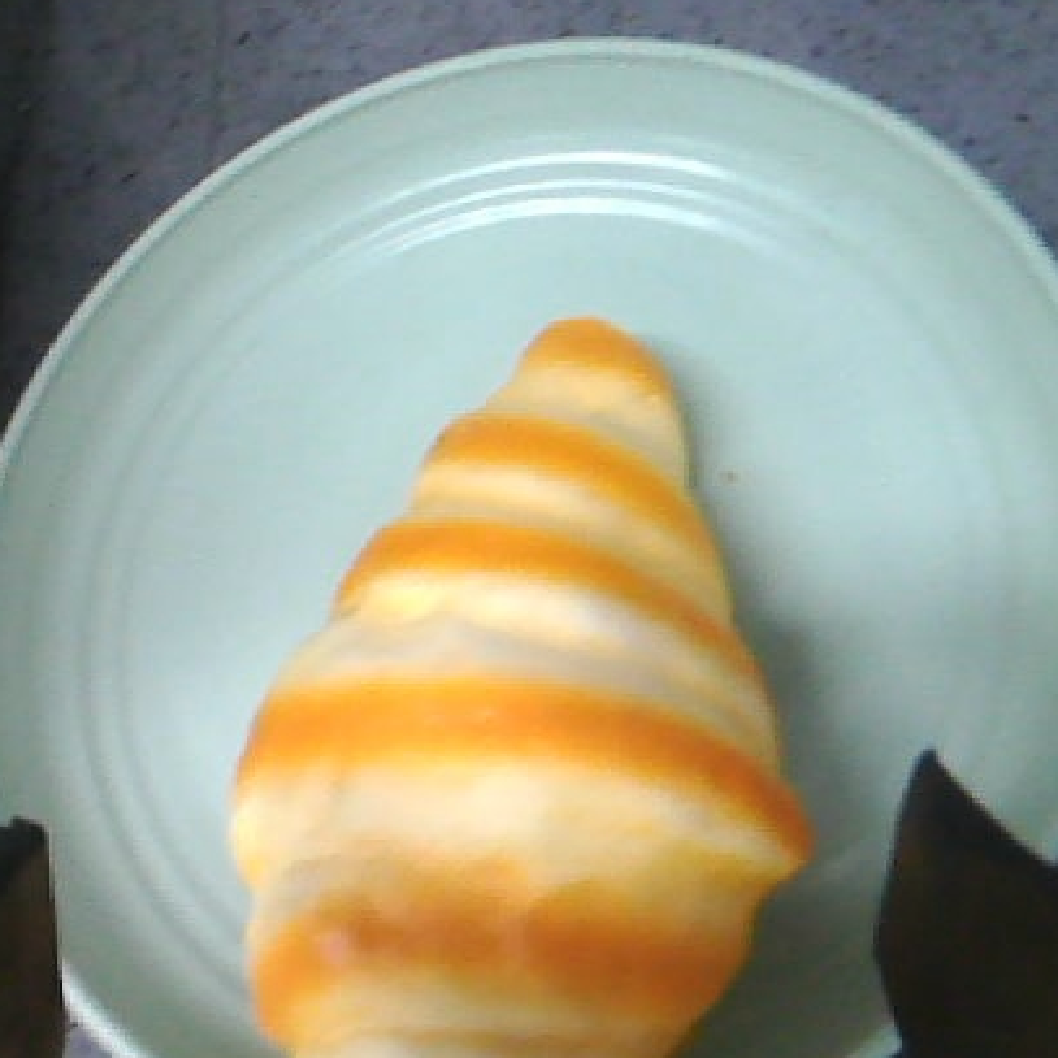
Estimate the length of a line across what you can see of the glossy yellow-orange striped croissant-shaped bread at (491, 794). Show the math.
True size ≈ 7.6 cm
Edge pixels: (291, 661), (743, 962)
Size in the image = √((743 - 291)² + (962 - 661)²) = 543 px
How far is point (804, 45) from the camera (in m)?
0.27
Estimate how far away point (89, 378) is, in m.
0.25
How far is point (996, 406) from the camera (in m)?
0.21
